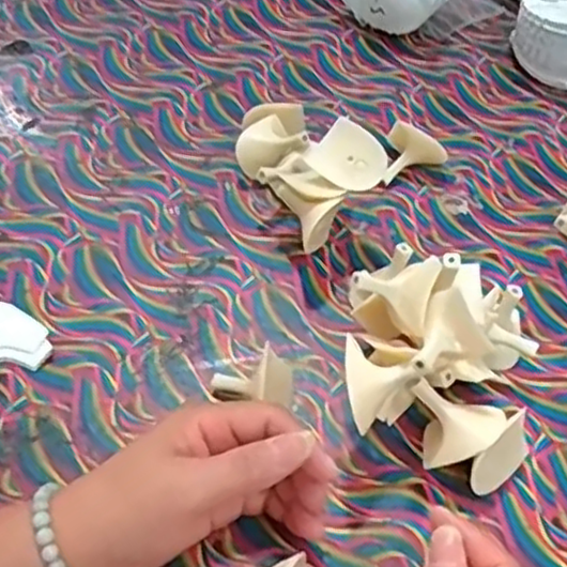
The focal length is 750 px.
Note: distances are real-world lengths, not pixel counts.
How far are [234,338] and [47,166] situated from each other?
0.22 meters

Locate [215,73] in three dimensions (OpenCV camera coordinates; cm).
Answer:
(-6.0, -18.7, 66.8)

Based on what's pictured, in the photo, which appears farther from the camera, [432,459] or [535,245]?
[535,245]

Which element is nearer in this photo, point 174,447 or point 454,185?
point 174,447

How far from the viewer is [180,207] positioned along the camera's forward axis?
1.863 ft

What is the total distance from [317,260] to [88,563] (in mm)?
255

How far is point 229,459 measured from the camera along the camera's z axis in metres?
0.36

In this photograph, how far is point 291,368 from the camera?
18.78 inches

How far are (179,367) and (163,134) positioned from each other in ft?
0.74

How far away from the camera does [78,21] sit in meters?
0.72

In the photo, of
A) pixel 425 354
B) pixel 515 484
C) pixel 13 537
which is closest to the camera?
pixel 13 537

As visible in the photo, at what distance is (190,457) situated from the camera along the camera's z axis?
1.197 feet

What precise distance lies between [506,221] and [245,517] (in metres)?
0.30

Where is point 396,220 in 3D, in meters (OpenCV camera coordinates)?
(0.086, -0.047, 0.564)

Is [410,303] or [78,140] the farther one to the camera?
[78,140]

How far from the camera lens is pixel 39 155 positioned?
59.6 cm

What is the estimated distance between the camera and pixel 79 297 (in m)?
0.51

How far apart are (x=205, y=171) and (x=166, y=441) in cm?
27.4

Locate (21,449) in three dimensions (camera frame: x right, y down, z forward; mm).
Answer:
(-147, 94, 441)

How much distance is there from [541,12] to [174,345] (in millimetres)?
436

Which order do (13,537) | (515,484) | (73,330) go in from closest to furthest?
(13,537) → (515,484) → (73,330)

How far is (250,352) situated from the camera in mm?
489

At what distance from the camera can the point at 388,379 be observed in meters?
0.40
